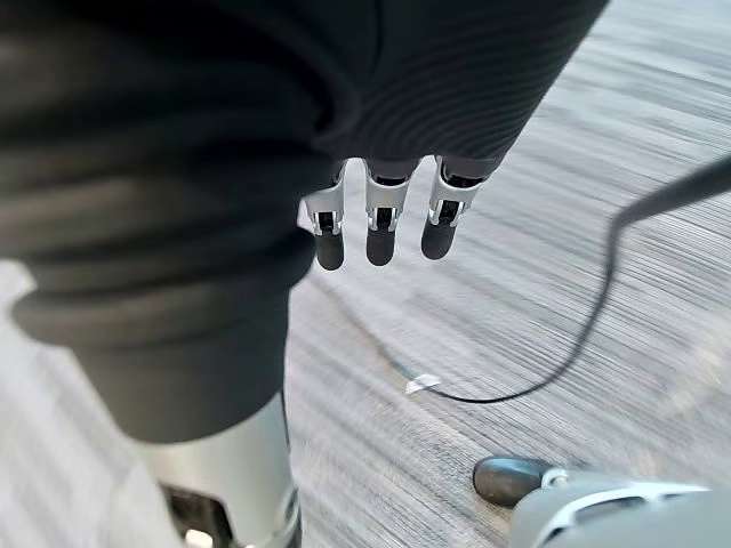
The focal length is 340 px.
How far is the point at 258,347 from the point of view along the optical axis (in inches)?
2.37

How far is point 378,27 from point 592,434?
58.8 cm

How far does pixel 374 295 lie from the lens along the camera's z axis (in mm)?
623

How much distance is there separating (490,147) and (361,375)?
1.752ft

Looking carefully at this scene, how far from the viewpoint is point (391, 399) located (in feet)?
1.858

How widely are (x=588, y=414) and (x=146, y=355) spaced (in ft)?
1.924

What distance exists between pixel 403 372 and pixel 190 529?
1.744ft

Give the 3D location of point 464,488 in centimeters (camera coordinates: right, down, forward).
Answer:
(15.7, 28.8, 50.5)

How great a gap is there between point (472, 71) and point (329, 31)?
1.17 inches

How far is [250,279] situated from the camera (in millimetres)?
55

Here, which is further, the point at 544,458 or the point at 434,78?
the point at 544,458

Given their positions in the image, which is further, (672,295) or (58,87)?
(672,295)

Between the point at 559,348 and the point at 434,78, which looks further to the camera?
the point at 559,348

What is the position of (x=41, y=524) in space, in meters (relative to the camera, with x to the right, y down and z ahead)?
(-0.663, 0.496, 0.716)

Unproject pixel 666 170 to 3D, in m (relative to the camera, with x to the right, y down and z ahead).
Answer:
(0.486, -0.186, 0.538)

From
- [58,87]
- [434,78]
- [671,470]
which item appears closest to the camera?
[58,87]

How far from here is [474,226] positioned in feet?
1.979

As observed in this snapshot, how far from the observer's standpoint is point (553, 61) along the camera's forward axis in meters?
0.065

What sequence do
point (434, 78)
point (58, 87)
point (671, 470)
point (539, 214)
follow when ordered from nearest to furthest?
point (58, 87), point (434, 78), point (671, 470), point (539, 214)

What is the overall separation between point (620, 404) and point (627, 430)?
0.034 m

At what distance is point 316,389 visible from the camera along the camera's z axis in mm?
606

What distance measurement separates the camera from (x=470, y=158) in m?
0.097

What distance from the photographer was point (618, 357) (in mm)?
495
